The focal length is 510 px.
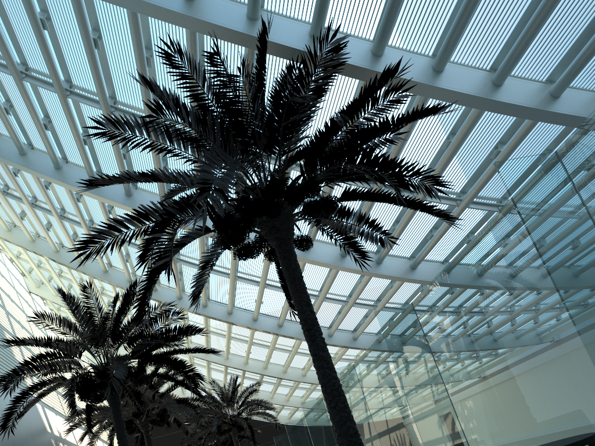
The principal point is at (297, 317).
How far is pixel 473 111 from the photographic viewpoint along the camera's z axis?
27.3 ft

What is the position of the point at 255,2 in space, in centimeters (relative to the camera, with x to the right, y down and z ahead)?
(-60, -449, 720)

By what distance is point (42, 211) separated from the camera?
15.9m

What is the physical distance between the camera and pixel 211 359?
2421 cm

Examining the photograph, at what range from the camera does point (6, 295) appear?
60.4 ft

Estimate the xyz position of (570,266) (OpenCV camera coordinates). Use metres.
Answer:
(1.76, -0.33, 3.26)

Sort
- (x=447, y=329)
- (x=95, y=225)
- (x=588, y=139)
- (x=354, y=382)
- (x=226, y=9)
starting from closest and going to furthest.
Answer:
(x=588, y=139) → (x=447, y=329) → (x=226, y=9) → (x=354, y=382) → (x=95, y=225)

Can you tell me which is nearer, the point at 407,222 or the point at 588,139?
the point at 588,139

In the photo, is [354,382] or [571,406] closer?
[571,406]

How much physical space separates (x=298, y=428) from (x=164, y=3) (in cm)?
1029

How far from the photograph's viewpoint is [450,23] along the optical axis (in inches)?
289

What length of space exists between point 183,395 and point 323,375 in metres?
30.7

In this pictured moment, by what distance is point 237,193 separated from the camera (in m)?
9.00

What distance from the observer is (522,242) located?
413 centimetres

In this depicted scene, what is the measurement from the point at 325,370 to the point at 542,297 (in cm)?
286

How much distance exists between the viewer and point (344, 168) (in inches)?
251

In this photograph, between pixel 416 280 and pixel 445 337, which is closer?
pixel 445 337

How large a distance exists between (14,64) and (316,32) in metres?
6.39

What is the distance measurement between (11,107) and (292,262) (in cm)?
935

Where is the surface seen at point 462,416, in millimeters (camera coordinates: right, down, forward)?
(1848, 1116, 5682)

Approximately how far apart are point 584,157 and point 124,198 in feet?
38.1

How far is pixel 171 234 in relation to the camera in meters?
5.66

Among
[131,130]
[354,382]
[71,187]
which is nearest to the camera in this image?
[131,130]
